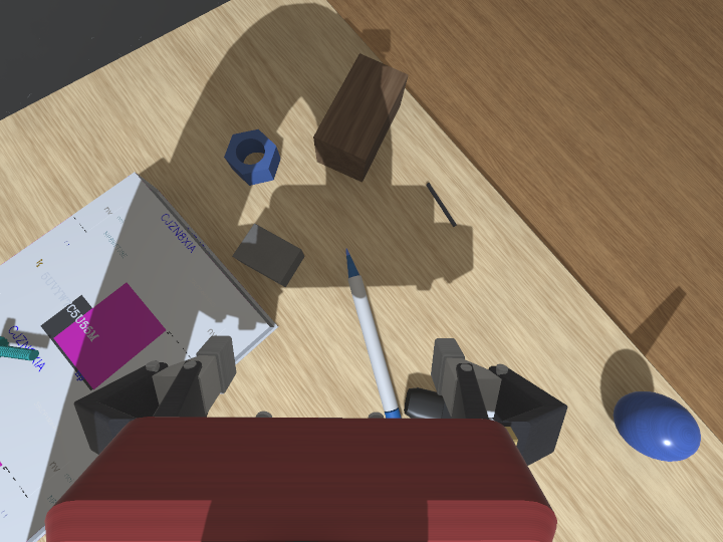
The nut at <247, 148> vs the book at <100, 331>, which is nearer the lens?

book

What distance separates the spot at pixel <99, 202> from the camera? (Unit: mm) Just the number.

189

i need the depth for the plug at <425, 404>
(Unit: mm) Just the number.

191

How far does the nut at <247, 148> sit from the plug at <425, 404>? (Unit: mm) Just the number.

219

